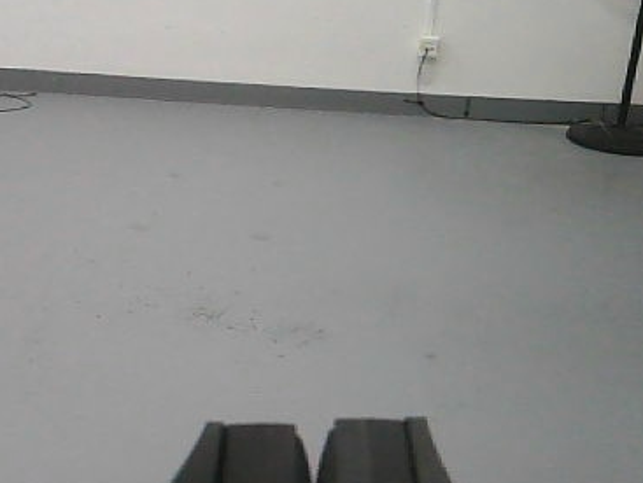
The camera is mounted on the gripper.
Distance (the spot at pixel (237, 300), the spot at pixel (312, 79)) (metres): 1.87
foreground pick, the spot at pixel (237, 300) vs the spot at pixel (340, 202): spot at pixel (237, 300)
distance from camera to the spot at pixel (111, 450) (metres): 1.55
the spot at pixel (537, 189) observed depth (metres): 2.98
